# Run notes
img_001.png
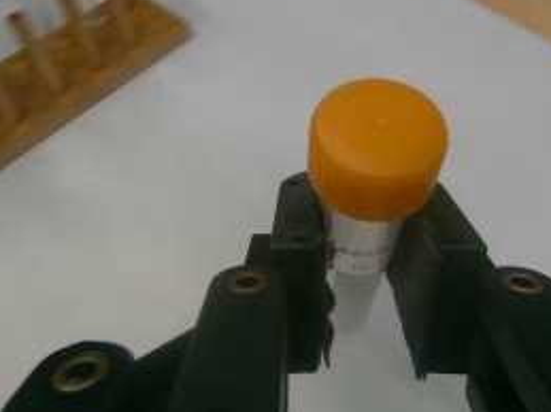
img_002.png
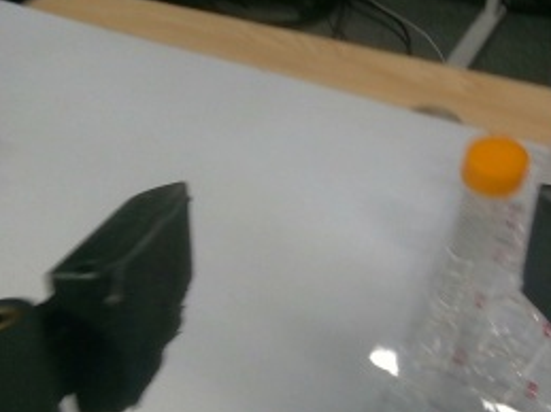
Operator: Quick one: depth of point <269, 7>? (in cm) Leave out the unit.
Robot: 158.7
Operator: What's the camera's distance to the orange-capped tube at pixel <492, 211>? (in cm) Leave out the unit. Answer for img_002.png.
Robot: 15.7
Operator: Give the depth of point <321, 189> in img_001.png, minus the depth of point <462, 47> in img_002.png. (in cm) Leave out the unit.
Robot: -131.4
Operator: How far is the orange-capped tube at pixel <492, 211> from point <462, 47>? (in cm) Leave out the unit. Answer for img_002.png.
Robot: 143.1
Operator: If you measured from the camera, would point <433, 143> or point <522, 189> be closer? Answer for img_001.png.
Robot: point <433, 143>
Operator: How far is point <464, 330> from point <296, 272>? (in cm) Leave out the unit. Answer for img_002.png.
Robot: 9.6
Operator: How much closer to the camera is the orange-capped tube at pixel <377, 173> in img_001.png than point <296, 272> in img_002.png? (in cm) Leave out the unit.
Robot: 20.0
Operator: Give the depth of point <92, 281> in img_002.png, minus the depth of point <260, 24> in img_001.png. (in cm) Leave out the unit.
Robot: -29.6
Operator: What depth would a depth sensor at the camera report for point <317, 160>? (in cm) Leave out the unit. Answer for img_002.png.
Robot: 32.9
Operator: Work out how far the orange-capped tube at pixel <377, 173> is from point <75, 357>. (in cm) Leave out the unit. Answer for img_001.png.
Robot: 4.9
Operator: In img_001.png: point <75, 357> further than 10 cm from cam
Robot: nope
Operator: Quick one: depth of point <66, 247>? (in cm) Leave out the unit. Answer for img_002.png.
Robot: 30.9
